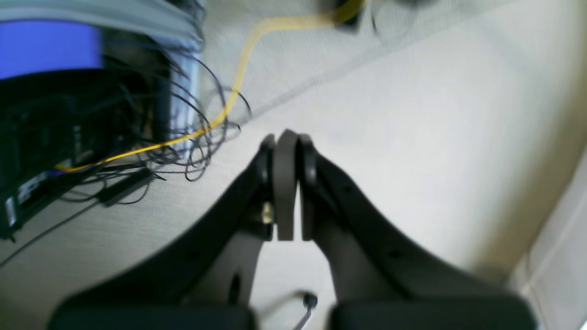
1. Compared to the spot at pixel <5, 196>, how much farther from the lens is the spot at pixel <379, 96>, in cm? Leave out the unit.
43.6
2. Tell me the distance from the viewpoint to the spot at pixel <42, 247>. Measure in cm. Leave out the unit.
89.0
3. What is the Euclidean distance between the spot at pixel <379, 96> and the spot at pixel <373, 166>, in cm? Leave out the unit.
25.8
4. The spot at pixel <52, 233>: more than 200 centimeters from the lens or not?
No
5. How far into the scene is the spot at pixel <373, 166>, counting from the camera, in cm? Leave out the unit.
95.2
